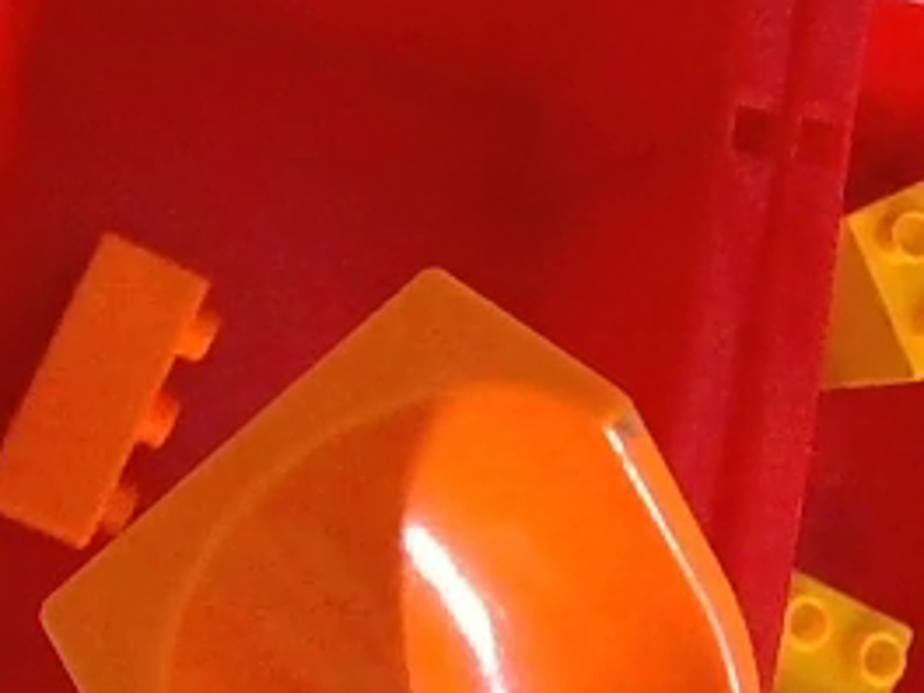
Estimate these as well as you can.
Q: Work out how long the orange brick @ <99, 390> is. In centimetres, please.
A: about 4.8 cm
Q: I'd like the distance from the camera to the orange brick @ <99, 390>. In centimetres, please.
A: about 22.1 cm
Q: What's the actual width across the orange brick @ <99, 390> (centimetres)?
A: about 2.3 cm
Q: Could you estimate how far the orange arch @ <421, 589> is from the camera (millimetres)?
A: about 82 mm
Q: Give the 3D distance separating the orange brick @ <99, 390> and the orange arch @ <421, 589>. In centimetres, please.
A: about 14.5 cm
